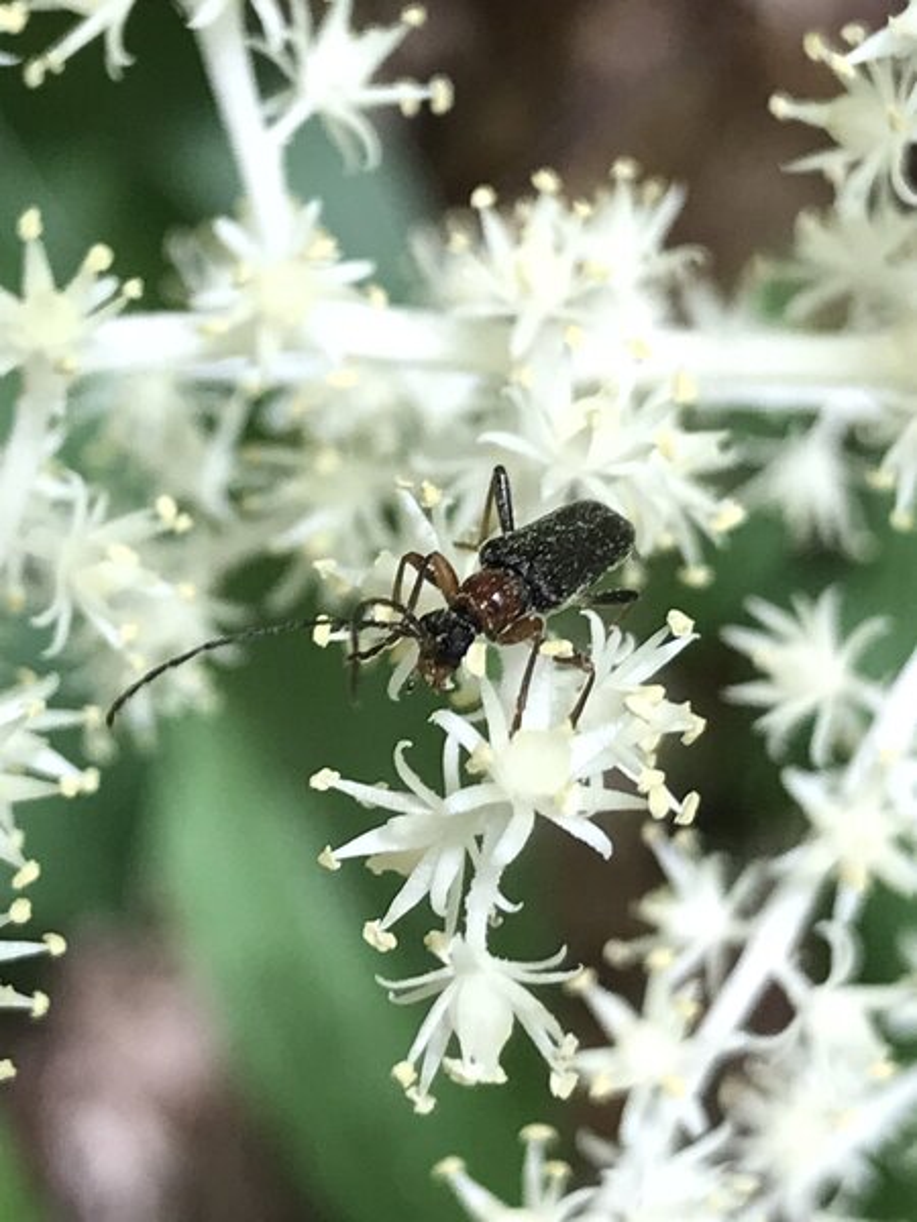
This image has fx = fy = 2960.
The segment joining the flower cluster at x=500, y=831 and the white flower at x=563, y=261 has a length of 1.6 centimeters.
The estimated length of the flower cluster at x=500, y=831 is 1.0 centimeters.
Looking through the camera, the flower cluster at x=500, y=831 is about 6.1 centimeters away.
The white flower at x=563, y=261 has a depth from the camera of 7.0 centimeters.
